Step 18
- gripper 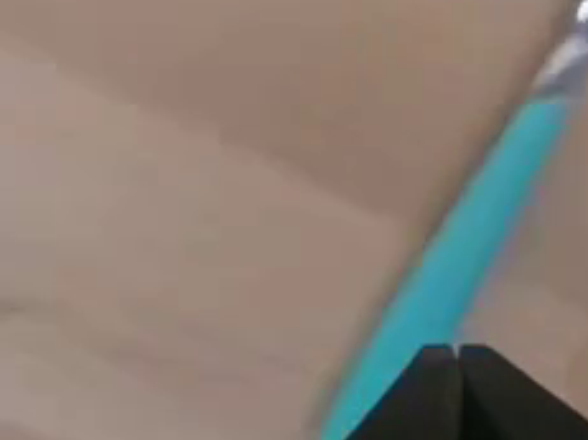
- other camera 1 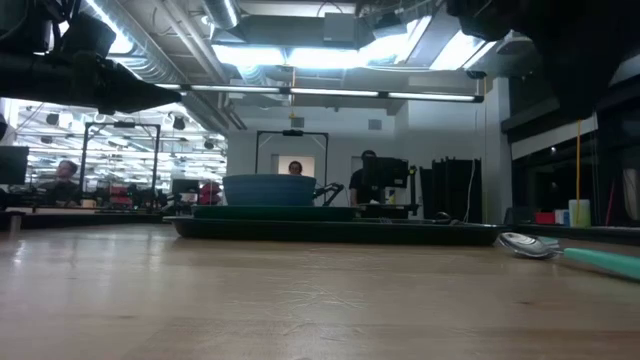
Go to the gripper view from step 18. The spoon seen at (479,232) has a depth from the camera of 208 mm.
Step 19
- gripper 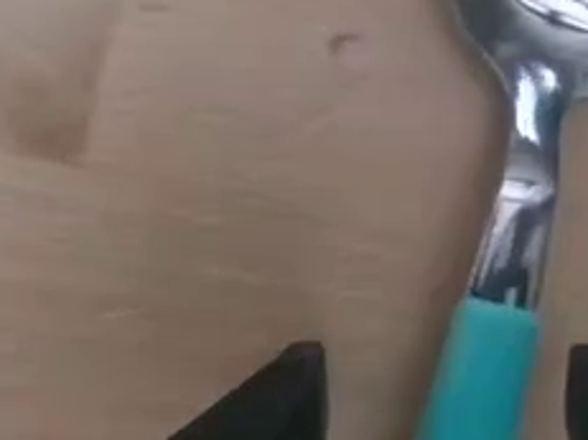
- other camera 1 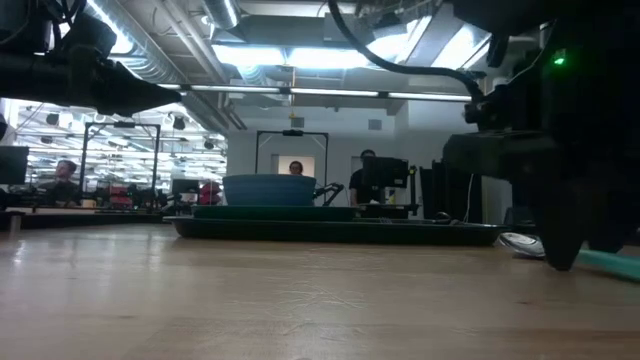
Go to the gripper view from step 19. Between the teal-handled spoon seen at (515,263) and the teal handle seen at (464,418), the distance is 21 mm.
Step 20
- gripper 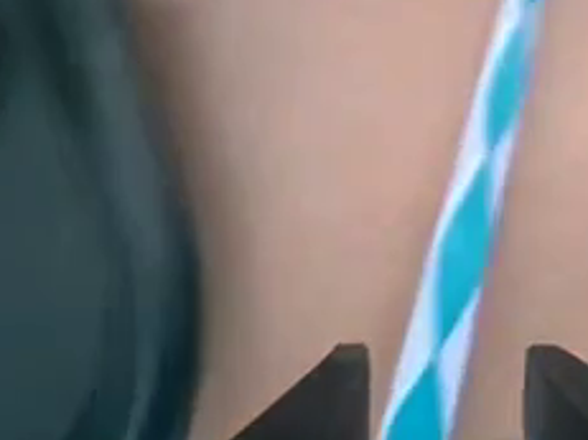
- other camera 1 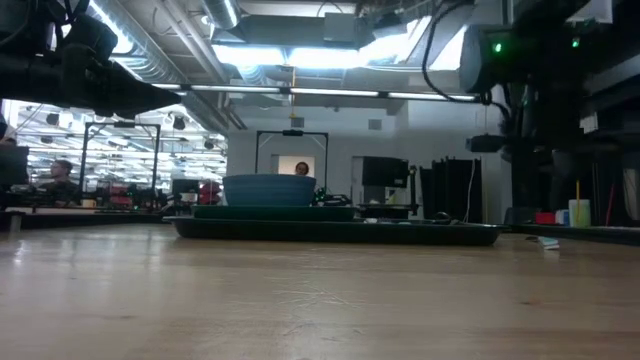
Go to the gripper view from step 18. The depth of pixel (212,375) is 226 mm.
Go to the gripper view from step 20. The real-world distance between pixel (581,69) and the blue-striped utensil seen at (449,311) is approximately 53 mm.
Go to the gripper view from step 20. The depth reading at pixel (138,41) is 162 mm.
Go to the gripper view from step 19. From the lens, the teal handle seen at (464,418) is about 97 mm away.
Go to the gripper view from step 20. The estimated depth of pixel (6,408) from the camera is 171 mm.
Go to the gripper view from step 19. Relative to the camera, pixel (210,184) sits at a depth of 111 mm.
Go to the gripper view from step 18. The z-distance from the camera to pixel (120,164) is 213 mm.
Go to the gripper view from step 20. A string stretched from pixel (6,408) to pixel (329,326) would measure 69 mm.
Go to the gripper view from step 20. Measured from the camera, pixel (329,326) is 153 mm away.
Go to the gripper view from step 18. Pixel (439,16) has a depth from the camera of 195 mm.
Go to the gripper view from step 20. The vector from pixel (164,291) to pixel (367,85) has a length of 56 mm.
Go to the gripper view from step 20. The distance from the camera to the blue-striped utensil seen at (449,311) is 147 mm.
